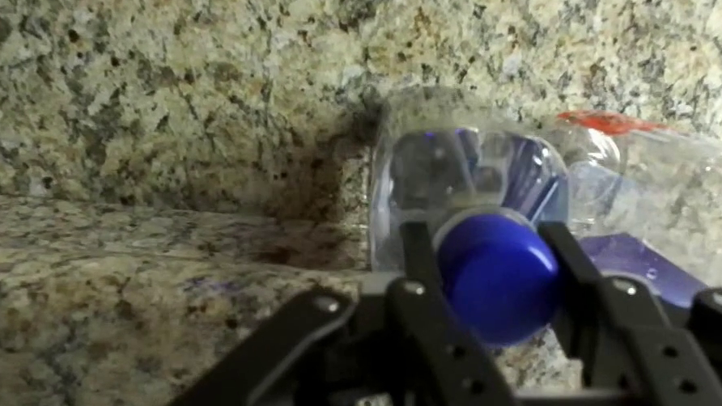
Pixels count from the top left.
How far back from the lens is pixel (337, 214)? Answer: Maybe 12.6 inches.
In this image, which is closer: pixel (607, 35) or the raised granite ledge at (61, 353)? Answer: The raised granite ledge at (61, 353) is in front.
